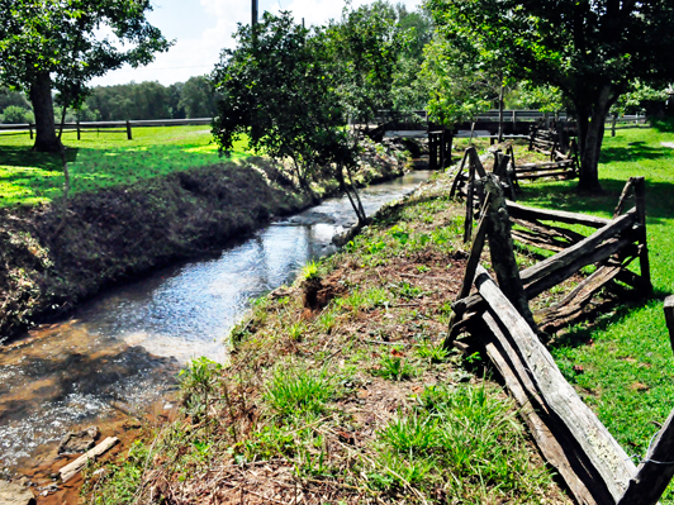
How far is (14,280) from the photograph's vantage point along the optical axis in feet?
37.2

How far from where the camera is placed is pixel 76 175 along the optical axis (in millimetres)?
17140

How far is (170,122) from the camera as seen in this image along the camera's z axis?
113 feet

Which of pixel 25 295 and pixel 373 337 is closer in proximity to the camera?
pixel 373 337

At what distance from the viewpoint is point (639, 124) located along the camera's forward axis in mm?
37168

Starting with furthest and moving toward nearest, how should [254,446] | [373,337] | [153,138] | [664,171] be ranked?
[153,138]
[664,171]
[373,337]
[254,446]

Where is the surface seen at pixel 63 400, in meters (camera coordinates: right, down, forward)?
(-4.33, 2.35, 7.78)

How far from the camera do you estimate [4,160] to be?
18738 millimetres

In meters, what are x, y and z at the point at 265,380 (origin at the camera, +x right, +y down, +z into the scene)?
(-0.83, 1.49, 5.65)

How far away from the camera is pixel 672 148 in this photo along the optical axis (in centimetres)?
2367

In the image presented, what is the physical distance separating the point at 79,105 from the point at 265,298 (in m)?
11.9

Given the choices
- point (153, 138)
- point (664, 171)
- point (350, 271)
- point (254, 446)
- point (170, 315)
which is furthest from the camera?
point (153, 138)

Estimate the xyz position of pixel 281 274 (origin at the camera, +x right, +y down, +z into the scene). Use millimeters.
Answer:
(-1527, 599, 13515)

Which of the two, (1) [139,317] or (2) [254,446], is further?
(1) [139,317]

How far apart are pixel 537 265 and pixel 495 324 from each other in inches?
53.9

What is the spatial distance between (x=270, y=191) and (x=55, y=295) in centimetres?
1101

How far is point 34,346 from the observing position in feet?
32.3

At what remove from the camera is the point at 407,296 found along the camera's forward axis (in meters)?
7.33

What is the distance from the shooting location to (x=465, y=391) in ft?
15.3

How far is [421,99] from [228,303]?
24.8 meters

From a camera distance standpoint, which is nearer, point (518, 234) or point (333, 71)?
point (518, 234)

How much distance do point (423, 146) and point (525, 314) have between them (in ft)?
122

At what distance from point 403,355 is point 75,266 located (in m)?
10.6
